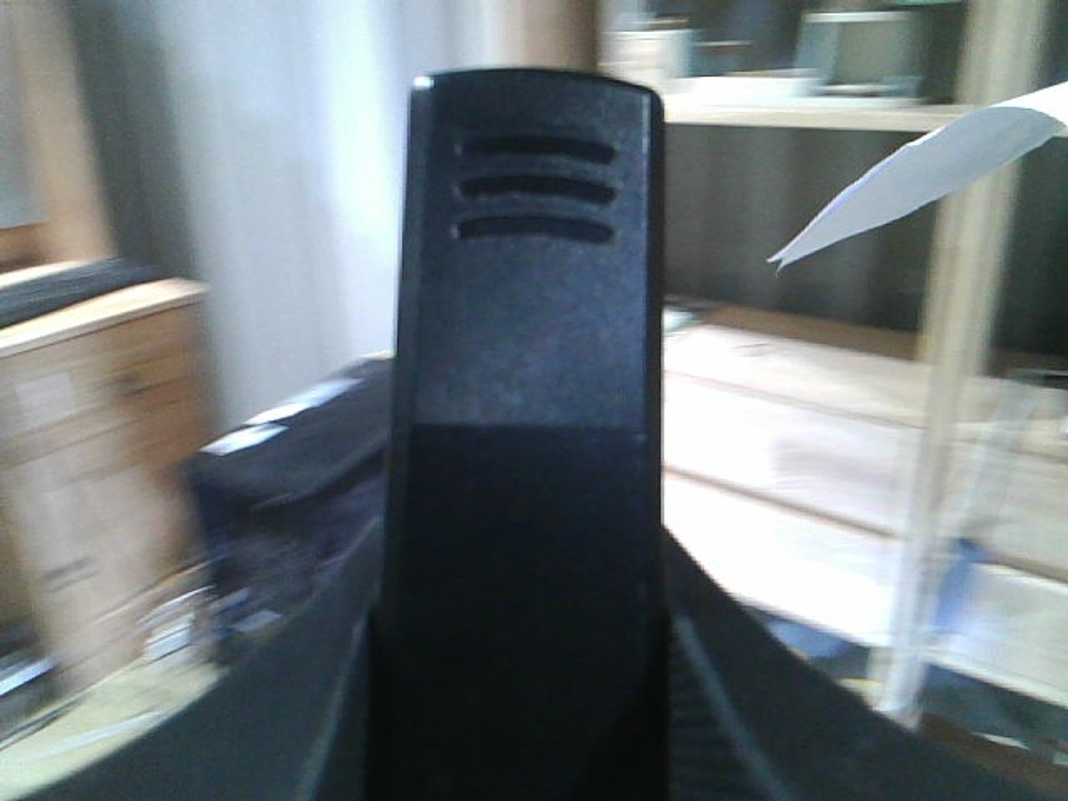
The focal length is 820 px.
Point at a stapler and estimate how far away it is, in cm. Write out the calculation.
Pixel: (524, 418)
Edges: (393, 434), (660, 436)
Size in pixels = sqrt((660 - 393)^2 + (436 - 434)^2) = 267 px
Actual size ≈ 3.0 cm
Depth = focal length * actual size / size in pixels = 820 * 3.0 / 267 = 9.2 cm
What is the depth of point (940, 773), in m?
0.064
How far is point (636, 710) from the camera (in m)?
0.090
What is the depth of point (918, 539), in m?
0.869
